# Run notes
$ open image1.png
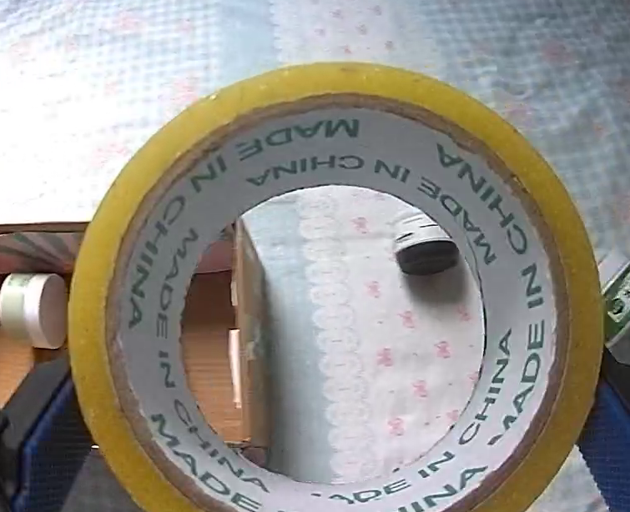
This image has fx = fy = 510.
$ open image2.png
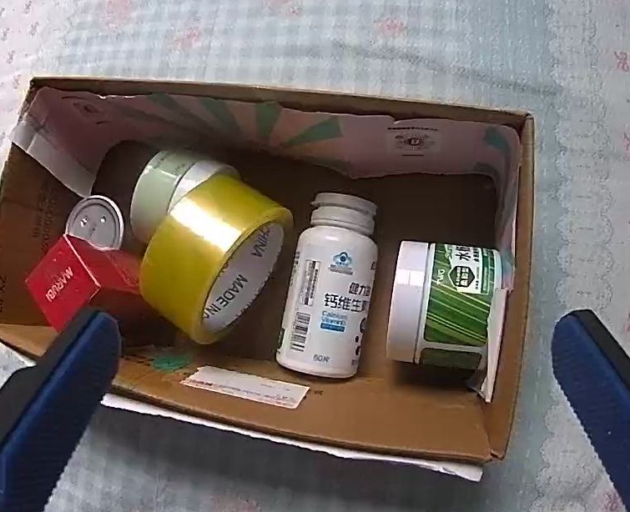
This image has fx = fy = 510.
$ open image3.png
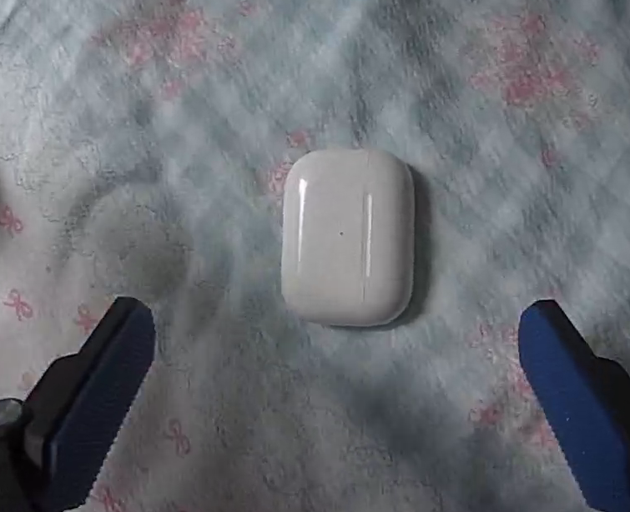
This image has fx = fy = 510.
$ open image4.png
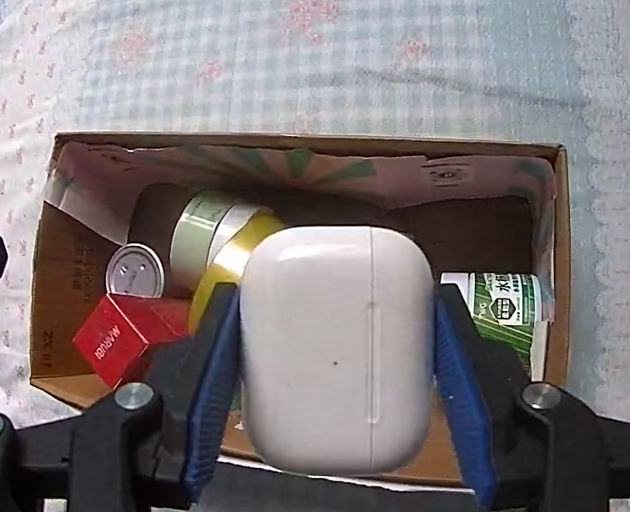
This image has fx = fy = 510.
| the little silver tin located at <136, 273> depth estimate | 34.5 centimeters |
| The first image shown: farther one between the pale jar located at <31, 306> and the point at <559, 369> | The pale jar located at <31, 306> |
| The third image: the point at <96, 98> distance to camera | 19.8 centimeters |
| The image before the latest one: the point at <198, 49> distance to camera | 19.0 centimeters |
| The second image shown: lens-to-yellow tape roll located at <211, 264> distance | 25.8 centimeters |
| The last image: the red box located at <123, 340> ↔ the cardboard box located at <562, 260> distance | 22.8 centimeters |
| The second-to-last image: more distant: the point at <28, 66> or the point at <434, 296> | The point at <28, 66> |
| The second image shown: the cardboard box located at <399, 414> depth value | 25.4 centimeters |
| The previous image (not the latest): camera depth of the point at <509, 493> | 16.1 centimeters |
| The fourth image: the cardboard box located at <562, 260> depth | 21.6 centimeters |
